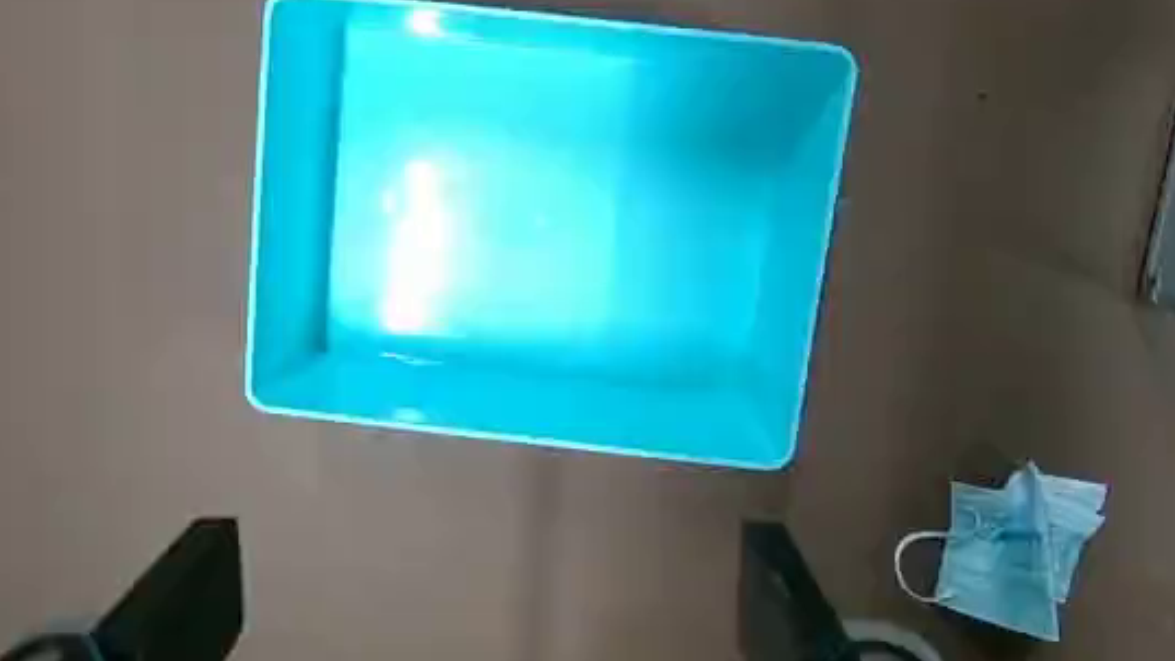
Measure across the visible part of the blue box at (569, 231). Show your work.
Physical size ≈ 32.3 cm
Opposite edges: (255, 197), (823, 260)
Apparent size = √((823 - 255)² + (260 - 197)²) = 571 px
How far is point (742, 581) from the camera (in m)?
0.13
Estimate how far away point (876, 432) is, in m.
0.59
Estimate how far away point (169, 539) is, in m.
0.62
